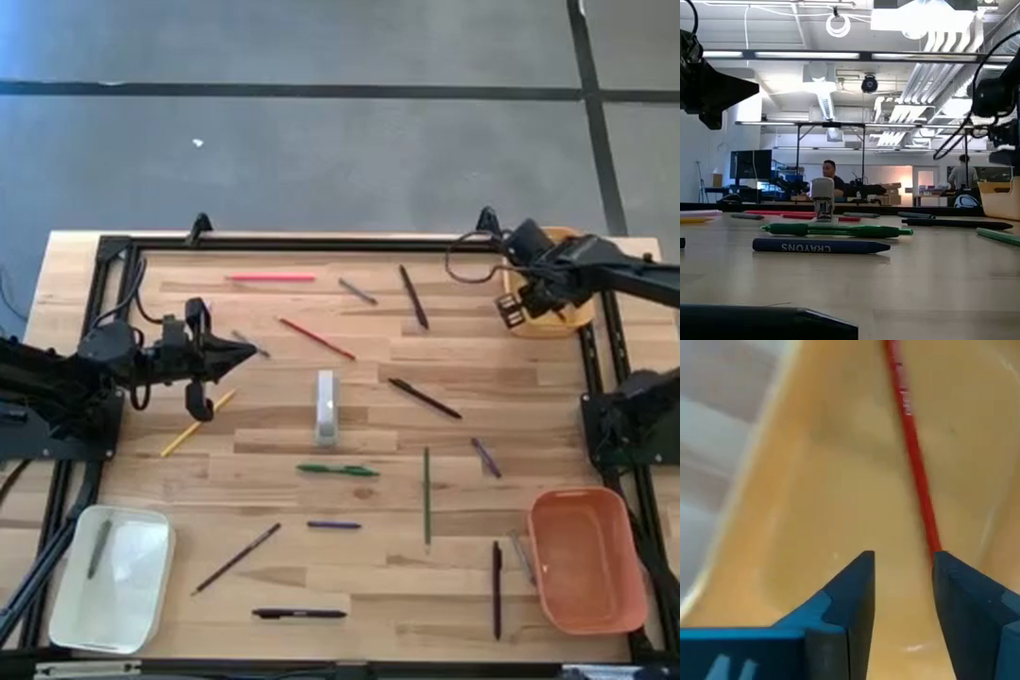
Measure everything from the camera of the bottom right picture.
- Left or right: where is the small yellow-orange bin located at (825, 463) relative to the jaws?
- Left, that's it.
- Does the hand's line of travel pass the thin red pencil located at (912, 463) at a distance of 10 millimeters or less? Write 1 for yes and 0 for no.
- 0
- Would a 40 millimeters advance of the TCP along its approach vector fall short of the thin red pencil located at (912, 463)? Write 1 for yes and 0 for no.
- 1
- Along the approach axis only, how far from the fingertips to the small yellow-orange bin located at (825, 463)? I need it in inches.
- Approx. 2.4 inches.
